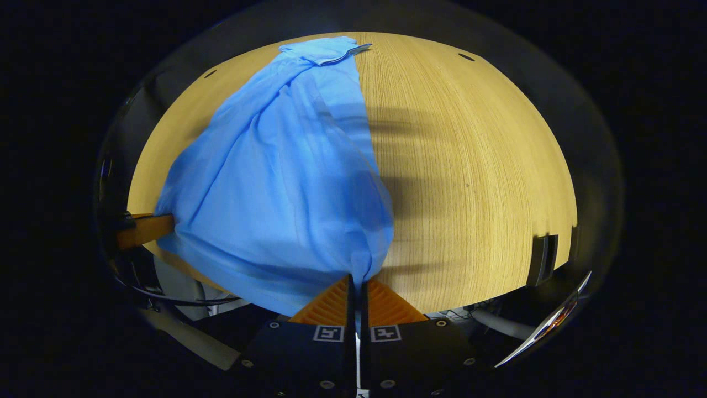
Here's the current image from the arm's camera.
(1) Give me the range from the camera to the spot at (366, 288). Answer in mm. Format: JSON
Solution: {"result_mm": 123}
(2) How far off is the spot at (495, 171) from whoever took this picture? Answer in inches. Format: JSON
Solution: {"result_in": 6.2}
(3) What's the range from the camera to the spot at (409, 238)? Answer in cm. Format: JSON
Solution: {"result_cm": 14.8}
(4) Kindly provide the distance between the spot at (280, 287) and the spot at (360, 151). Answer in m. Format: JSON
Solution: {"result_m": 0.167}
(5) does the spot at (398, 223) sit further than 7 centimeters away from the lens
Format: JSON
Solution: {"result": true}
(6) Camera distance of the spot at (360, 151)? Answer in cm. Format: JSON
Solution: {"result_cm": 15.9}
